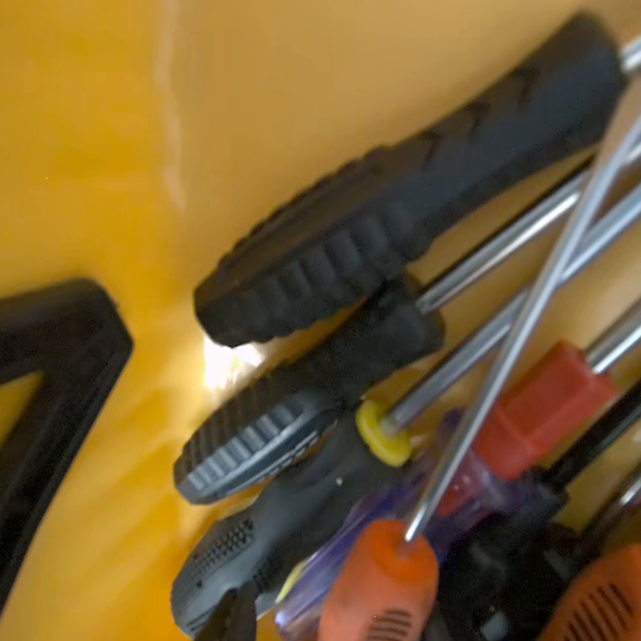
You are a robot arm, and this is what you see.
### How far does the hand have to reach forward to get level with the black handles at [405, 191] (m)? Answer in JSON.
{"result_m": 0.009}

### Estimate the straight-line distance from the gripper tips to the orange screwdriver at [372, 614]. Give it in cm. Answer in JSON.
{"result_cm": 2.0}

